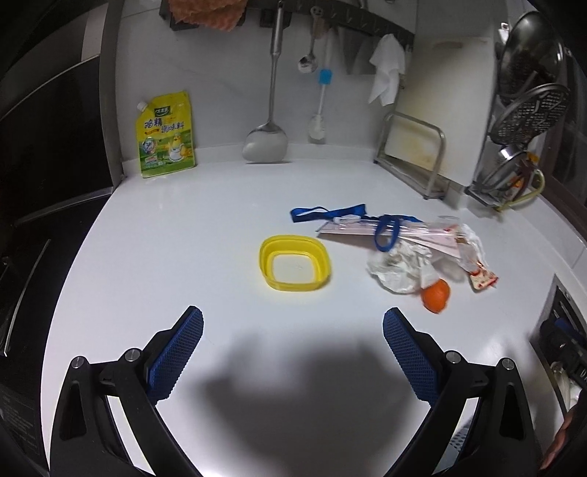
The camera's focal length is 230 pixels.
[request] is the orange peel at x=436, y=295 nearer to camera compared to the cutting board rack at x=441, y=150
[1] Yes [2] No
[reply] 1
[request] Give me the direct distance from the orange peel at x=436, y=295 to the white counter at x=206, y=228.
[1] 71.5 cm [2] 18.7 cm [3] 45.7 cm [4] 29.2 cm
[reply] 4
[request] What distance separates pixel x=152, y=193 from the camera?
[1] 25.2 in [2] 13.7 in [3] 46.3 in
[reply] 2
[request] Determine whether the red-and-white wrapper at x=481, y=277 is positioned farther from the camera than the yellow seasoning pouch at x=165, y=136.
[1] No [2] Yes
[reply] 1
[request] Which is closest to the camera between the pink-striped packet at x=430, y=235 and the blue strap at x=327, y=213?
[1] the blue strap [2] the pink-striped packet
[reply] 2
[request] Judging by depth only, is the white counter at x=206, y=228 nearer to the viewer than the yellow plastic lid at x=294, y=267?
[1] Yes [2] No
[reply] 2
